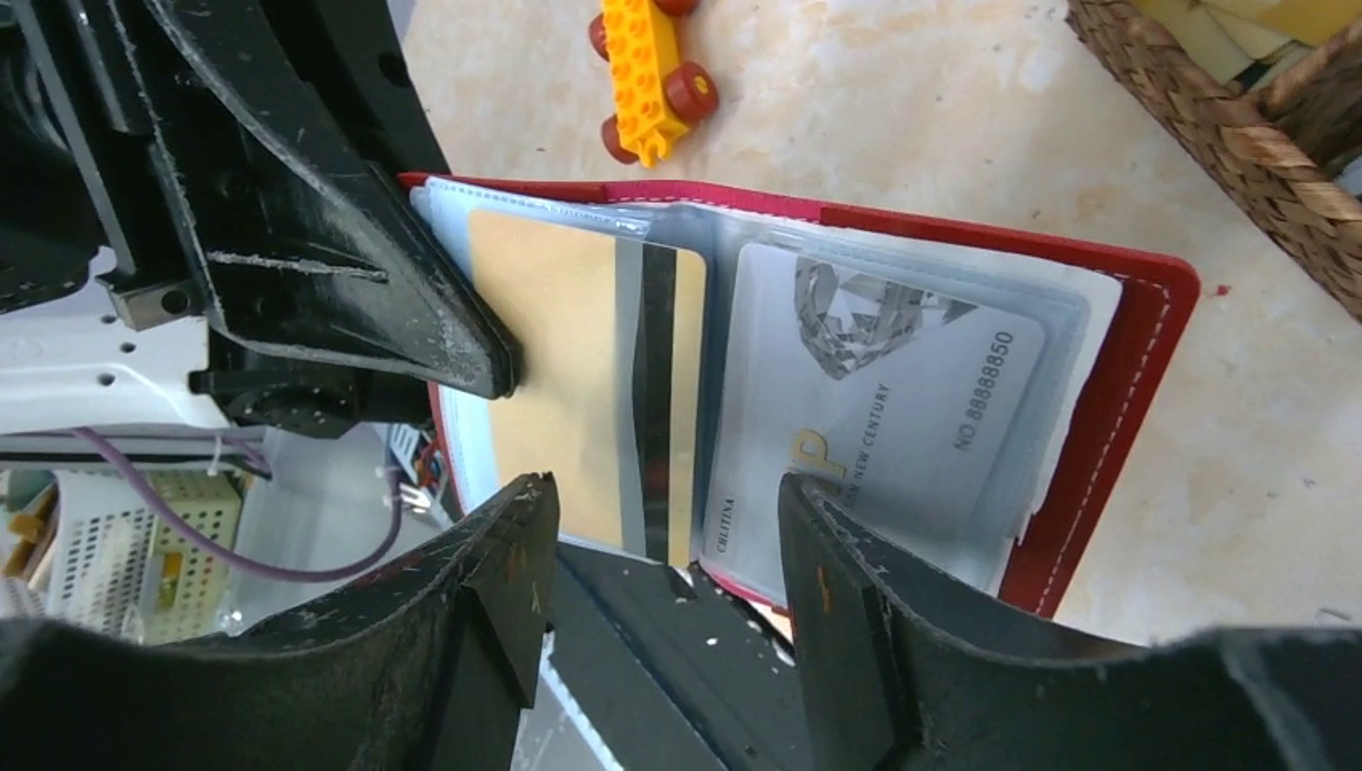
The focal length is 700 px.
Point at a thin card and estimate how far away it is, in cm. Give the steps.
Location: (877, 370)
Opposite edges: (722, 414), (993, 464)
Size in the image = √((993 − 722)² + (464 − 414)²) = 276 px
Physical size ≈ 5.2 cm
Distance = focal length × physical size / size in the image = 700 × 5.2 / 276 = 13.2 cm
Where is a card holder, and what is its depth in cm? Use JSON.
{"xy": [1160, 288], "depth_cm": 10.2}
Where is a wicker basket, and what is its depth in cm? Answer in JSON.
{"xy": [1274, 137], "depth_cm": 14.3}
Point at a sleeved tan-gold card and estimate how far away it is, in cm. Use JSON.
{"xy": [593, 296], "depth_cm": 14.0}
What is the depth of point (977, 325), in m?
0.113
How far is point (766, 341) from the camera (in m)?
0.133
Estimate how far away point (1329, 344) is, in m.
0.192
